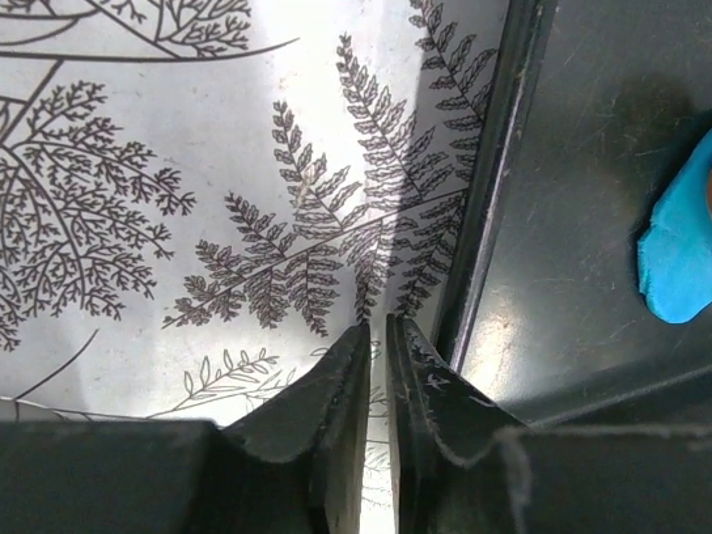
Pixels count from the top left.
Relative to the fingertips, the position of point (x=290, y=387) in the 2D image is lower.
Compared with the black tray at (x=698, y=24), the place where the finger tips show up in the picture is lower.
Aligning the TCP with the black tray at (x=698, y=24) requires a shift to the right.
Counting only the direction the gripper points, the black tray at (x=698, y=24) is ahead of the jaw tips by 6.3 cm.
